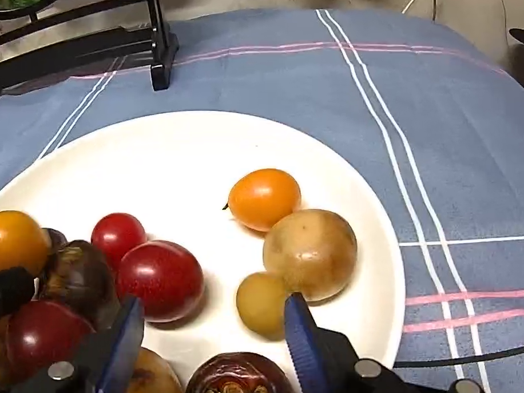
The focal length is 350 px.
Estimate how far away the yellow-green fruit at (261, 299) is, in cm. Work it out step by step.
Real span ≈ 2.7 cm
Edges: (257, 333), (265, 272)
Apparent span = √((265 − 257)² + (333 − 272)²) = 62 px
Depth = focal length × real span ÷ apparent span = 350 × 2.7 ÷ 62 = 15.2 cm
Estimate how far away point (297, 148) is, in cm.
21.0
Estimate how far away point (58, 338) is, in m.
0.117
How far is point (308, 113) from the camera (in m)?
0.276
